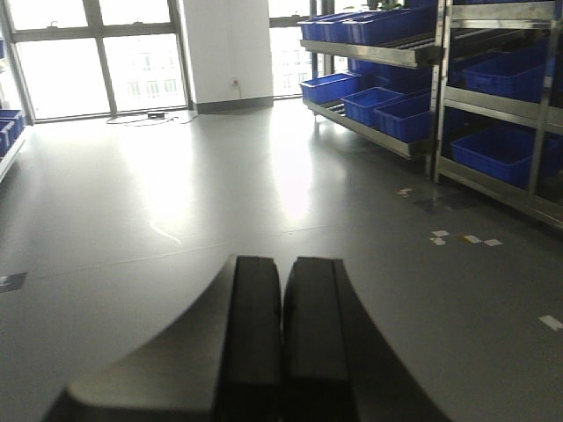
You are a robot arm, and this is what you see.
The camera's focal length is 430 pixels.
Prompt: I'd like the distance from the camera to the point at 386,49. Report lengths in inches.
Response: 92.1 in.

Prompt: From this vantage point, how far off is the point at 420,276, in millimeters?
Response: 1694 mm.

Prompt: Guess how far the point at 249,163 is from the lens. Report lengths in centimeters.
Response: 295.3 cm.

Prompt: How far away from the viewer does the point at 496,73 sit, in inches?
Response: 76.6 in.

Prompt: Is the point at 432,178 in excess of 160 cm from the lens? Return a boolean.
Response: True

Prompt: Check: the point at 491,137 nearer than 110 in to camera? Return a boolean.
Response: True

